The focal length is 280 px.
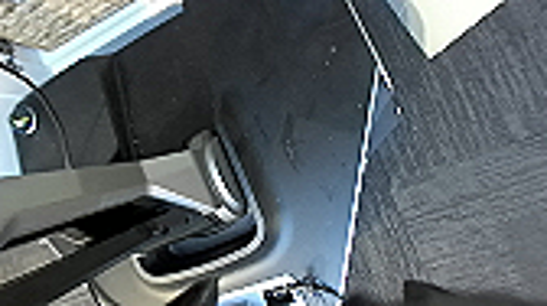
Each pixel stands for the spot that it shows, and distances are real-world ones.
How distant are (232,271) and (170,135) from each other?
0.808 feet

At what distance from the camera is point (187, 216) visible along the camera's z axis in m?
0.310

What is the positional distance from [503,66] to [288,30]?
52.6cm

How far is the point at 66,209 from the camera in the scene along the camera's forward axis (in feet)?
0.615

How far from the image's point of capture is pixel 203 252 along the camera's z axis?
45.7 cm

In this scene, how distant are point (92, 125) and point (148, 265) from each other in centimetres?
26.5

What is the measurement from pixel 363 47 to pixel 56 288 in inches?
16.05

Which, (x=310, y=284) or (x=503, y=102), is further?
(x=503, y=102)

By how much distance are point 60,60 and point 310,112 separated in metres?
0.741

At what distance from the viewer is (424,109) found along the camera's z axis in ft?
2.158

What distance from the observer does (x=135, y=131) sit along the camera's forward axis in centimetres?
51.2

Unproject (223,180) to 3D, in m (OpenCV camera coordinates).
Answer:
(-0.052, 0.031, 0.348)

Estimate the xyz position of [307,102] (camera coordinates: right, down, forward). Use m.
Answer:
(0.060, -0.075, 0.404)

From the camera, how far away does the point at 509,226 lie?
2.133 feet

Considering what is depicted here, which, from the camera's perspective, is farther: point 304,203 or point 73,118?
point 73,118

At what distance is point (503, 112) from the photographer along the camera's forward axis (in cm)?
62.9

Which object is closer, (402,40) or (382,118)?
(382,118)

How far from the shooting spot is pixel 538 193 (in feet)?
2.069

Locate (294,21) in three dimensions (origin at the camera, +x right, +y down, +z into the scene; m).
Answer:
(0.042, -0.197, 0.415)

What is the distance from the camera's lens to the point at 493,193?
0.652m

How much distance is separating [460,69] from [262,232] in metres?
0.582

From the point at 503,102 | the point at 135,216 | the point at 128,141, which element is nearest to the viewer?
the point at 135,216

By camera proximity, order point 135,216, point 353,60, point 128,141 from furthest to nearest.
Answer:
point 128,141
point 353,60
point 135,216
